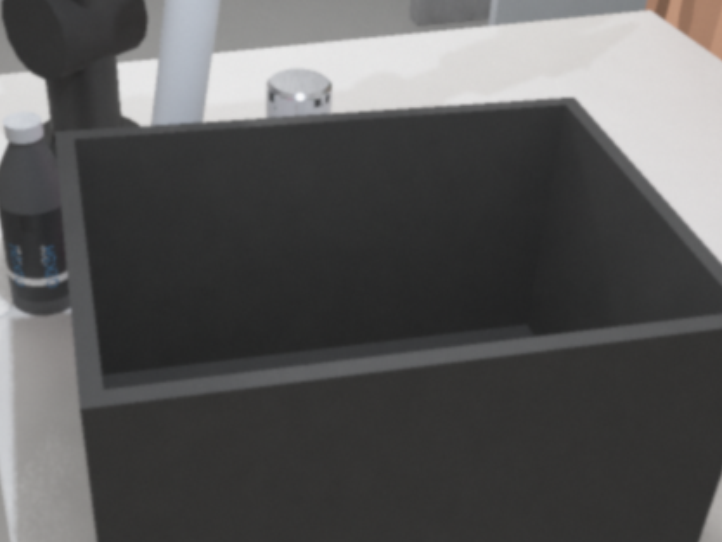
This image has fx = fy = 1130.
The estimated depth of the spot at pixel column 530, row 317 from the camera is 100.3 centimetres.
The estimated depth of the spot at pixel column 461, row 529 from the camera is 70.2 centimetres.
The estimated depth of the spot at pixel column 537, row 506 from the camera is 70.8 centimetres.
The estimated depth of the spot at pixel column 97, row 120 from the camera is 114.4 centimetres.
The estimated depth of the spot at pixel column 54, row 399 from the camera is 90.3 centimetres.
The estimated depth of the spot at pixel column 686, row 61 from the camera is 151.9 centimetres.
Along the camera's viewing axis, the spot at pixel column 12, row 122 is 91.3 centimetres out.
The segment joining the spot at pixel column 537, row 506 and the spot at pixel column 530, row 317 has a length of 31.6 centimetres.
